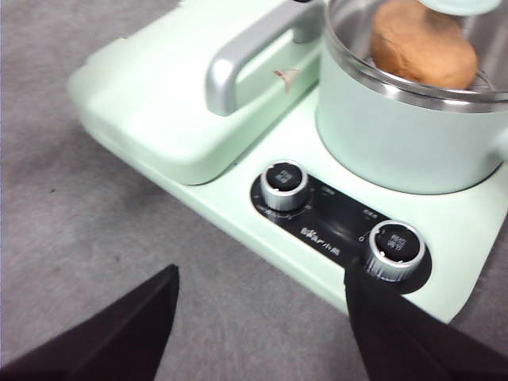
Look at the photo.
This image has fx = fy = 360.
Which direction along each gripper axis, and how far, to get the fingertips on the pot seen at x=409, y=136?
right 91 mm, up 22 mm and forward 113 mm
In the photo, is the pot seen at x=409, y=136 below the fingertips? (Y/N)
N
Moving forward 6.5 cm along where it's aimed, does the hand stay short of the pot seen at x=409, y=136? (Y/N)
Y
